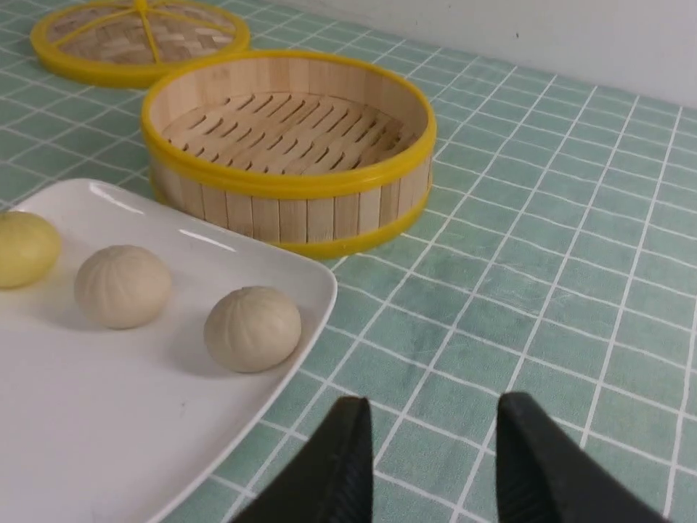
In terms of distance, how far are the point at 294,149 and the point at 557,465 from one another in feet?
1.514

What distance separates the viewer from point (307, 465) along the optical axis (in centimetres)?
8.8

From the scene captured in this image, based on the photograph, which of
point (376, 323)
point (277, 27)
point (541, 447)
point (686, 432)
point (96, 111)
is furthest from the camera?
point (277, 27)

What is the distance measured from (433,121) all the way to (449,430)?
23.2 centimetres

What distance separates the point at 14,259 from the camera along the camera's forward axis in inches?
15.99

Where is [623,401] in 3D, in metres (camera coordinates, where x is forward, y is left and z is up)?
(0.355, -0.152, -0.077)

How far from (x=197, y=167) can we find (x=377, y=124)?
0.167 m

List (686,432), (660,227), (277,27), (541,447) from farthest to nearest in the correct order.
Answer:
(277,27) → (660,227) → (686,432) → (541,447)

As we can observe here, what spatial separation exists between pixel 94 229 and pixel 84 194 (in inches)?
1.26

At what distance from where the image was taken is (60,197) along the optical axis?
0.470 metres

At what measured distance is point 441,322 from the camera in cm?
40.0

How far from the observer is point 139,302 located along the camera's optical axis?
380 millimetres

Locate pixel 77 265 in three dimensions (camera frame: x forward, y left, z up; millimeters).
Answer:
(434, 172, -3)

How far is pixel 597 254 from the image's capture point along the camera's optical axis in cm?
46.2

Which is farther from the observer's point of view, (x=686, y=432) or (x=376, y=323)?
(x=376, y=323)

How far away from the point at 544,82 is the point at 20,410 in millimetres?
580

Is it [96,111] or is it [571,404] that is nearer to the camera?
[571,404]

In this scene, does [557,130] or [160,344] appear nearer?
[160,344]

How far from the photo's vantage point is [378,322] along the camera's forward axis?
0.400 m

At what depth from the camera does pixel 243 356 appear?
34.9 centimetres

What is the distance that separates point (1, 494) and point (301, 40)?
587mm

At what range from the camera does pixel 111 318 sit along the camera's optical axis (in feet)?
1.253

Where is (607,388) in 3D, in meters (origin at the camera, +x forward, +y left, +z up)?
(0.362, -0.146, -0.071)
